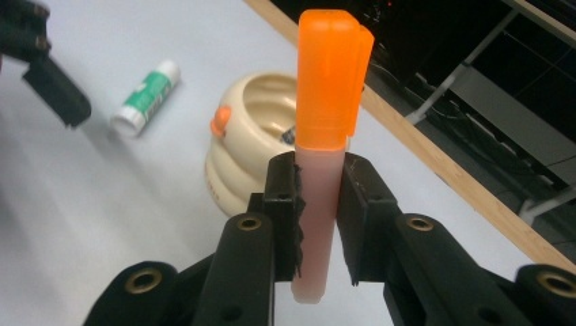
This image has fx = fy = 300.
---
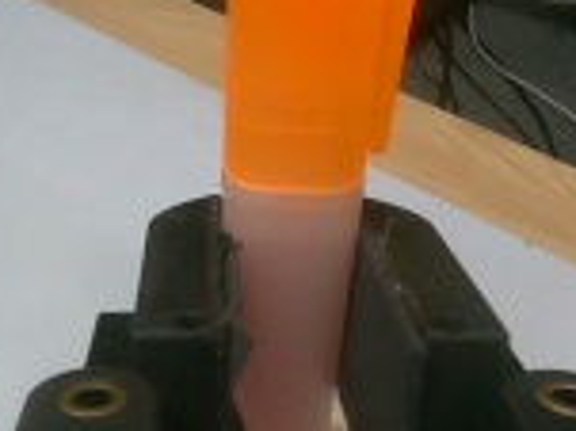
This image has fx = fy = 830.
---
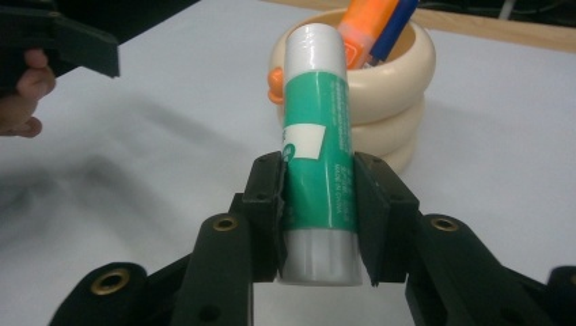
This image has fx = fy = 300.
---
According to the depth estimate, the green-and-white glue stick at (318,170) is 3.2 in from the camera.
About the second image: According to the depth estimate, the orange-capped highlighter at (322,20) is 3.1 in from the camera.
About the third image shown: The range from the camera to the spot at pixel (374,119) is 6.5 in.
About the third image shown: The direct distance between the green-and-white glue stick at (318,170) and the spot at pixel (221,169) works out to 7.4 in.
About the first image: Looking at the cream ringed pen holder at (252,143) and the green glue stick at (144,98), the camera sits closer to the cream ringed pen holder.
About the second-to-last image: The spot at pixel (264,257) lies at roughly 3.7 in from the camera.
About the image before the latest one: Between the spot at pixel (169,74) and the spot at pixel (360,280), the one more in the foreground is the spot at pixel (360,280).
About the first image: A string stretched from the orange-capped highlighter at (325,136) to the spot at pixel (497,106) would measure 69.4 in.
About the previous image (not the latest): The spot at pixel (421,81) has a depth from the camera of 65.8 in.
